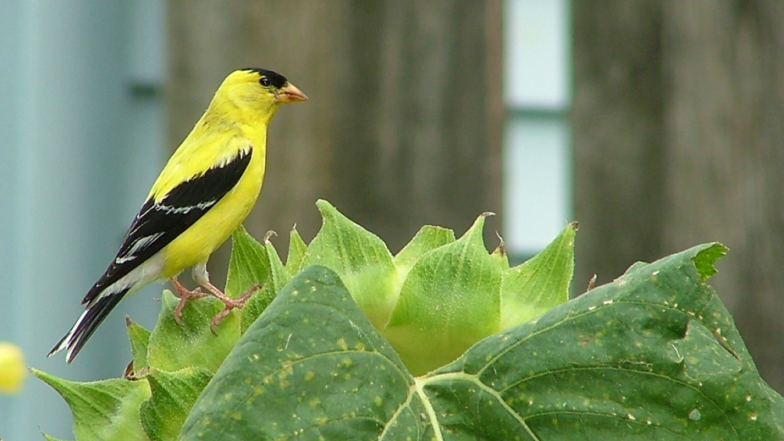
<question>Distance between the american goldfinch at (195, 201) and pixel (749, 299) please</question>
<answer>19.5cm.</answer>
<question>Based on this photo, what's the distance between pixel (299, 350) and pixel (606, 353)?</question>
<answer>5.6cm.</answer>
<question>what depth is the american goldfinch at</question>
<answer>60.2cm.</answer>
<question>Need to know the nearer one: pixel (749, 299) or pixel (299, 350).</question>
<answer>Pixel (299, 350).</answer>
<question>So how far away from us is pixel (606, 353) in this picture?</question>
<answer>32.1cm.</answer>
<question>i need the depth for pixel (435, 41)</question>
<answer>55.8cm.</answer>
